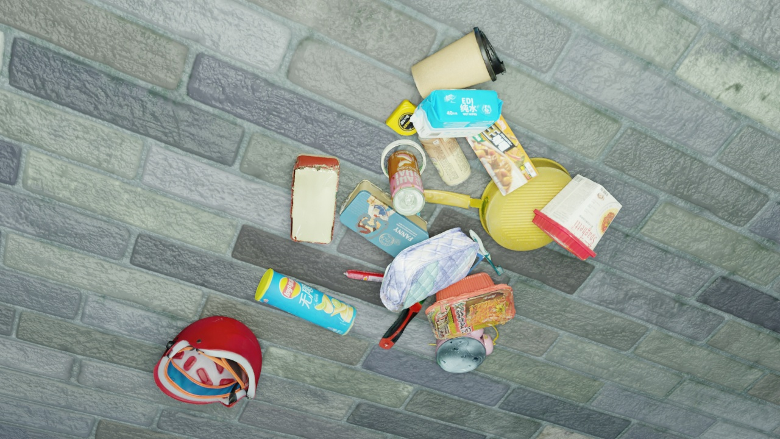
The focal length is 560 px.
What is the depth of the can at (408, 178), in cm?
99.2
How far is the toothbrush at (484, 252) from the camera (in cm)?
116.0
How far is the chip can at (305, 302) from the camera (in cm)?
119.8
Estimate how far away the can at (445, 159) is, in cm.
103.3
